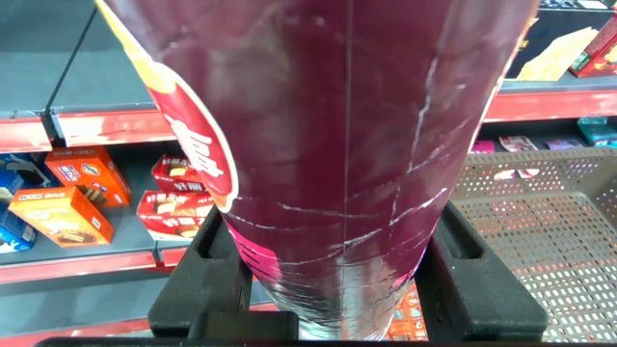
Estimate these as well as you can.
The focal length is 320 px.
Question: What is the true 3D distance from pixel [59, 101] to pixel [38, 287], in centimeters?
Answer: That's roughly 87.2 cm.

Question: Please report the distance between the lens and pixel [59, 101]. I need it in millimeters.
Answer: 367 mm from the camera.

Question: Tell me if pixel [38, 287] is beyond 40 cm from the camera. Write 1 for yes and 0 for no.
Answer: 1

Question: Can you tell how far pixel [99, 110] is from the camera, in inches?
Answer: Approximately 14.4 in.

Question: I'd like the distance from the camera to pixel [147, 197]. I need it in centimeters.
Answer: Its depth is about 65.5 cm.

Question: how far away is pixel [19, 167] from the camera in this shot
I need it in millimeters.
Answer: 699 mm or so.

